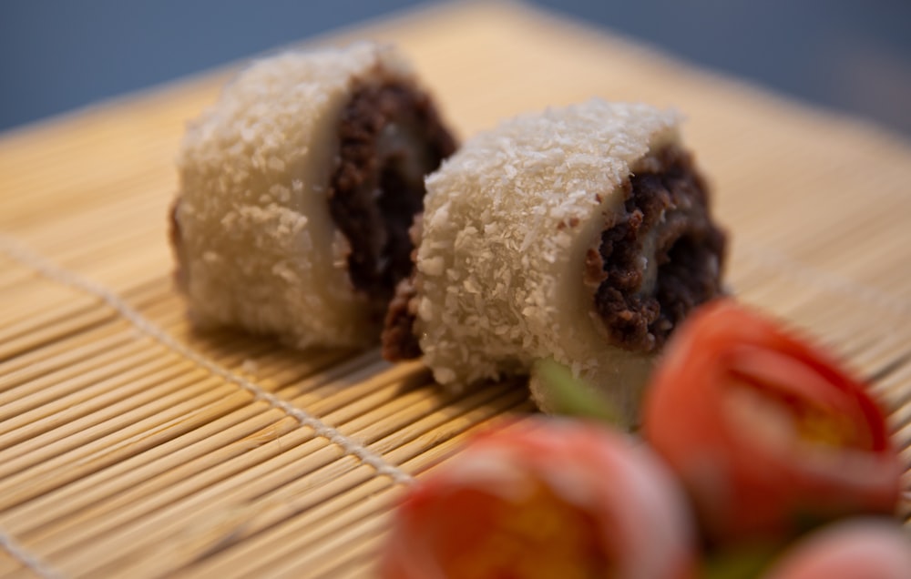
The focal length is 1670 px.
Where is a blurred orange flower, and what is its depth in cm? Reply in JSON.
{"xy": [766, 429], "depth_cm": 18.2}
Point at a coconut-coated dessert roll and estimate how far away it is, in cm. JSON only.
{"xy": [558, 252], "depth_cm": 22.7}
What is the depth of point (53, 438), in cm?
23.7
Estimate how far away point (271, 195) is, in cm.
24.9
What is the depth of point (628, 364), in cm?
23.8
